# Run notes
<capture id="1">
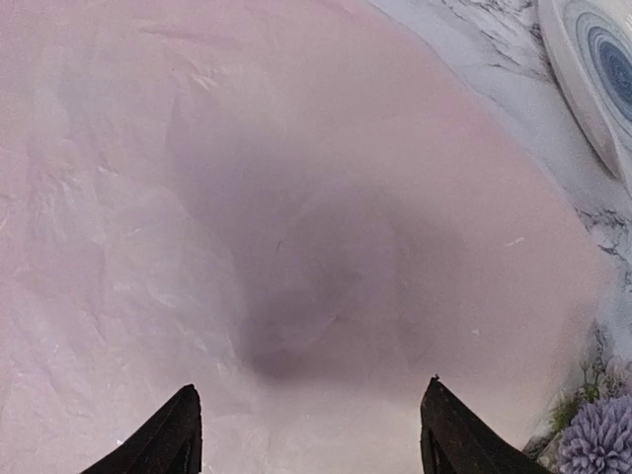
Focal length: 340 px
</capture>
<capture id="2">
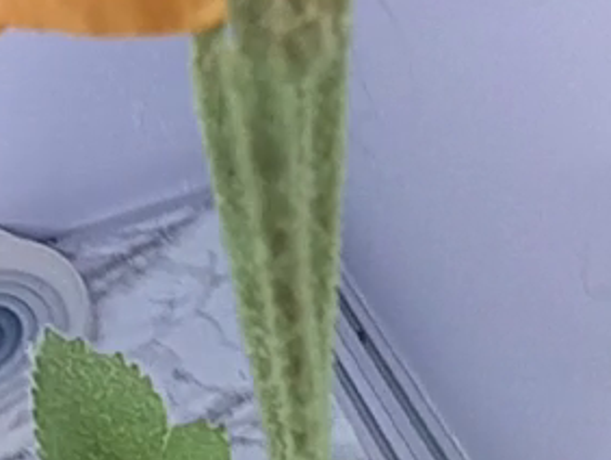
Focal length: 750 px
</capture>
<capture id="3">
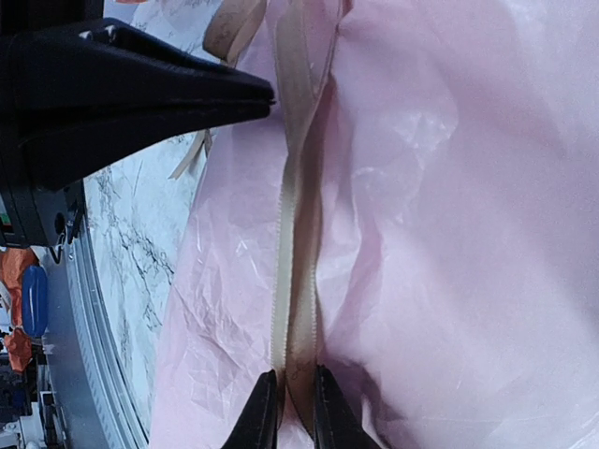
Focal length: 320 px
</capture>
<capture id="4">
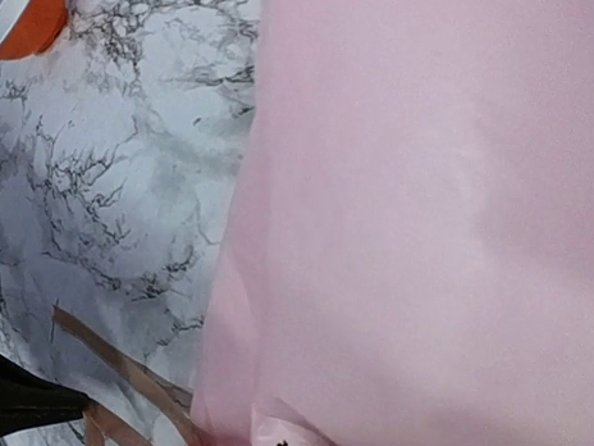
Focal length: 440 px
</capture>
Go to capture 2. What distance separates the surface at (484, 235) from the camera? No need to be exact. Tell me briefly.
40 cm, roughly.
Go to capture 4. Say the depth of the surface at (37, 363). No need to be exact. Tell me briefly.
Estimated at 25 cm.
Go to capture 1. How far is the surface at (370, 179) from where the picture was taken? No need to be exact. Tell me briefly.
Depth: 13 cm.
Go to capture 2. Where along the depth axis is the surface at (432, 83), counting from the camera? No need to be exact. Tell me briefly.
40 cm, roughly.
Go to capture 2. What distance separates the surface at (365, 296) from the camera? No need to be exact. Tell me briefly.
Looks like 60 cm.
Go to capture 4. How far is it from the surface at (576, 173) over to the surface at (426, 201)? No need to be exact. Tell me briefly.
Just about 6 cm.
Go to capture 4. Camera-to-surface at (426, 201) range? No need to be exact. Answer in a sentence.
It's roughly 15 cm from the lens.
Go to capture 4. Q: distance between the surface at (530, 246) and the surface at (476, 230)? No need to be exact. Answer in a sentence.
It's about 2 cm.
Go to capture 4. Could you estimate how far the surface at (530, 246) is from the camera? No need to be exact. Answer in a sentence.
The depth is 13 cm.
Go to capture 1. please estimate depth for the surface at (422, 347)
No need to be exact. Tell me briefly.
Close to 13 cm.
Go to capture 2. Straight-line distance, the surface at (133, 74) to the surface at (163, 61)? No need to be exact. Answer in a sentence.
I'd say 3 cm.
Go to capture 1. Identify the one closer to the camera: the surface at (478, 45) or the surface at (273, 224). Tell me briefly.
Should be the surface at (273, 224).
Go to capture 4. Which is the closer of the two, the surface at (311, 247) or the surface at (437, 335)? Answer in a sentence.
The surface at (437, 335) is closer to the camera.
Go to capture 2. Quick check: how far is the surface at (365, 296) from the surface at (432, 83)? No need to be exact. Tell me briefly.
24 cm
